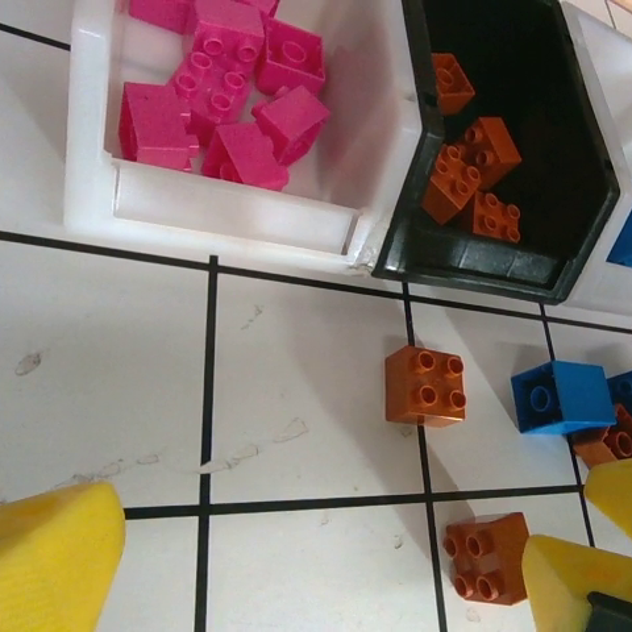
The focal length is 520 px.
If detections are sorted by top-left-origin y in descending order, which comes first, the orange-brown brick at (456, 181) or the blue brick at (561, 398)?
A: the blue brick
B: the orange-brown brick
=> A: the blue brick
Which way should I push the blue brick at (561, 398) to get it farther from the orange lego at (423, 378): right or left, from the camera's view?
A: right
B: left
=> A: right
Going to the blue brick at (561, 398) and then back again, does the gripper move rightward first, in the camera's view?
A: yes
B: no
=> A: yes
